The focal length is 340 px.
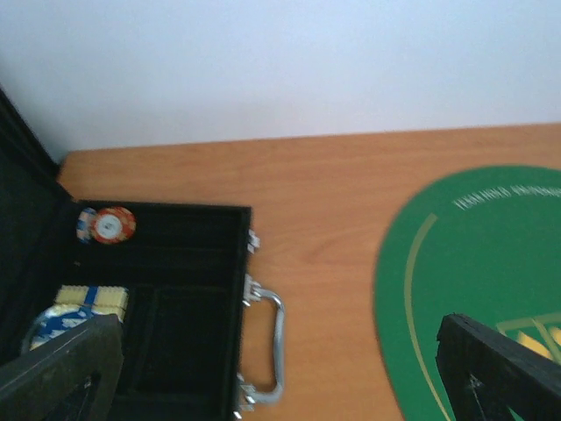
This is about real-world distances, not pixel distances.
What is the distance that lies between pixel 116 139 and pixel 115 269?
20.3 cm

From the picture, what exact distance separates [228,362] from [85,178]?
0.32 metres

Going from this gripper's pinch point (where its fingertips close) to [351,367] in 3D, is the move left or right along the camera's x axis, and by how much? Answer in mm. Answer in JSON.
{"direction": "right", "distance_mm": 69}

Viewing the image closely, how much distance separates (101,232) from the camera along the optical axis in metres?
0.37

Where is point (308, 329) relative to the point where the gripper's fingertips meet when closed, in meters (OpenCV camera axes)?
(0.031, 0.083, 0.248)

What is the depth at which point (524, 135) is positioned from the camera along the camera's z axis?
0.54 metres

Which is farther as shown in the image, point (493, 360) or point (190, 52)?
point (190, 52)

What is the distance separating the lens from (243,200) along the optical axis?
0.44 metres

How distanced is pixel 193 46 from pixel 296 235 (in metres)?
0.24

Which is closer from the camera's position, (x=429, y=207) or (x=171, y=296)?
(x=171, y=296)

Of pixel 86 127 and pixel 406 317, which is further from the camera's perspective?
pixel 86 127

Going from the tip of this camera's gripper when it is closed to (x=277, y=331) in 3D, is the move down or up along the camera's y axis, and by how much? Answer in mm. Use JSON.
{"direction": "down", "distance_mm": 82}

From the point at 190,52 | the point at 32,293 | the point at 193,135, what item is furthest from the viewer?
the point at 193,135

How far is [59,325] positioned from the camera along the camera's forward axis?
0.993 ft

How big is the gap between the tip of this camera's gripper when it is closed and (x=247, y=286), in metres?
0.25

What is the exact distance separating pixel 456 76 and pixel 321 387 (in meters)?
0.42

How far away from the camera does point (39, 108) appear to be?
41.8 cm

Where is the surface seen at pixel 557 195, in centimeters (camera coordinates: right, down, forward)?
(38.2, -2.3, 46.1)

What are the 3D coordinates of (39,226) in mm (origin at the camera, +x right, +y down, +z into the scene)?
(-243, 15, 348)

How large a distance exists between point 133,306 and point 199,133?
0.842 ft

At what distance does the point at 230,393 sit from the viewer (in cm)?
27.4

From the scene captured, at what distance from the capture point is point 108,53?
37.3 centimetres

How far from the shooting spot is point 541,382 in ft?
0.20

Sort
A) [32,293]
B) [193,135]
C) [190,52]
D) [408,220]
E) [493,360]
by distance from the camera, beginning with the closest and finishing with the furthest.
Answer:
[493,360] → [32,293] → [190,52] → [408,220] → [193,135]

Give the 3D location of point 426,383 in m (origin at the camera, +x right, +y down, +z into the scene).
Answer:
(0.138, 0.159, 0.315)

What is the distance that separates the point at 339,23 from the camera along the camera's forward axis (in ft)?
1.24

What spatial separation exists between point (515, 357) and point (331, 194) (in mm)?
387
